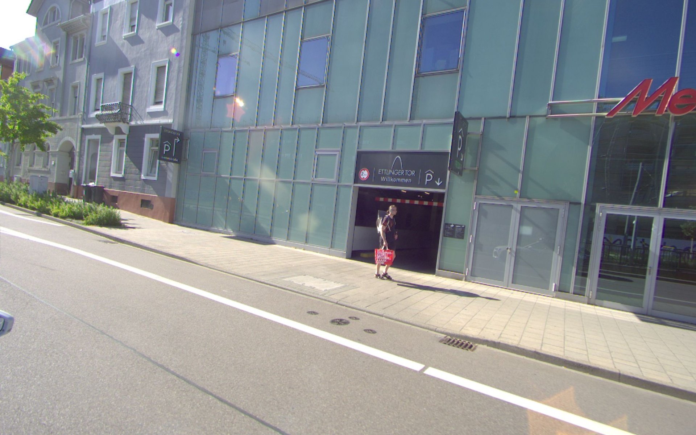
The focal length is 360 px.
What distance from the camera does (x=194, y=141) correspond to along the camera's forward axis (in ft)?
56.8

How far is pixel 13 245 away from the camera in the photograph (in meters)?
8.27

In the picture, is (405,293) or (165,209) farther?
(165,209)

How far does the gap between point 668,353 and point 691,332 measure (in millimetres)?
2279

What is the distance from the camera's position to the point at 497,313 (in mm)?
7289

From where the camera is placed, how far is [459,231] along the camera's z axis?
10612mm

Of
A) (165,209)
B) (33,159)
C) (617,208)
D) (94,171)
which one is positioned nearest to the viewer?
(617,208)

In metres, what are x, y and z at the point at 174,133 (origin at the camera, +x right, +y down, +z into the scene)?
(-8.36, -4.32, 17.06)

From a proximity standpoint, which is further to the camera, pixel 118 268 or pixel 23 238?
pixel 23 238

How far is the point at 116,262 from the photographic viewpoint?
802 centimetres

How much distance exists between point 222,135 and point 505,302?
535 inches

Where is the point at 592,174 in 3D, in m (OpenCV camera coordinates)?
(6.11, -1.27, 9.00)

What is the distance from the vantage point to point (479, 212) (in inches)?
406

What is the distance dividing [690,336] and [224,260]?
34.7ft

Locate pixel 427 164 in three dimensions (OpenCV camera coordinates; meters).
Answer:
(2.44, -1.89, 11.18)

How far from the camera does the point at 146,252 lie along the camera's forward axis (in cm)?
1028

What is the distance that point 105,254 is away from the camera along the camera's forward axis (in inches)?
350

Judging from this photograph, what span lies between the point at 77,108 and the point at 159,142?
1043 centimetres

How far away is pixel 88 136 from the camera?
22.7 metres

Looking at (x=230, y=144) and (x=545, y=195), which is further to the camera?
(x=230, y=144)

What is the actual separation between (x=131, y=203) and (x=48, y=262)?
556 inches

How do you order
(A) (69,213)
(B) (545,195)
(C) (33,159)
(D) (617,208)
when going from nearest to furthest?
(D) (617,208)
(B) (545,195)
(A) (69,213)
(C) (33,159)

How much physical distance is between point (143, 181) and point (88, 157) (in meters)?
7.02
